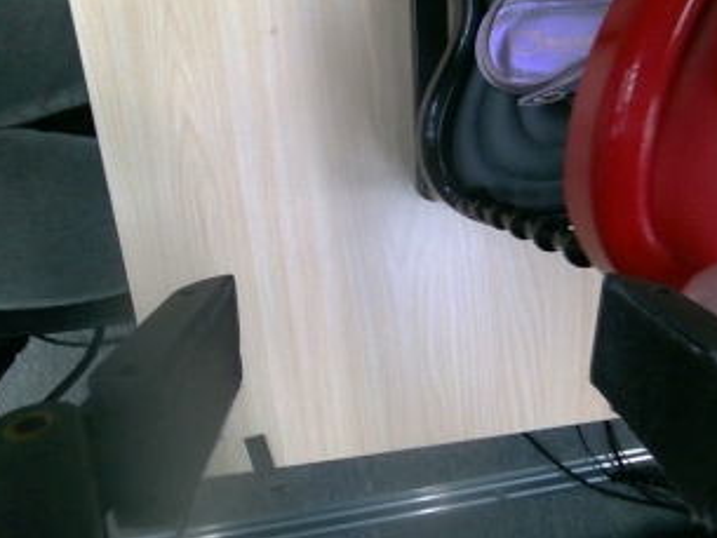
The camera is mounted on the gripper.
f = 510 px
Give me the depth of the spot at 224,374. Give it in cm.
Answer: 9.5
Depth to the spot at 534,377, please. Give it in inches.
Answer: 19.8
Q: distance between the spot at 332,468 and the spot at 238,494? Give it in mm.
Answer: 233
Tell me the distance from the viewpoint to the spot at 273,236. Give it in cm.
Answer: 44.9
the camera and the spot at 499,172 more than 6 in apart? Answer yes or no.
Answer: Yes.
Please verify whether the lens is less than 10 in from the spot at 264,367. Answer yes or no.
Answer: No.
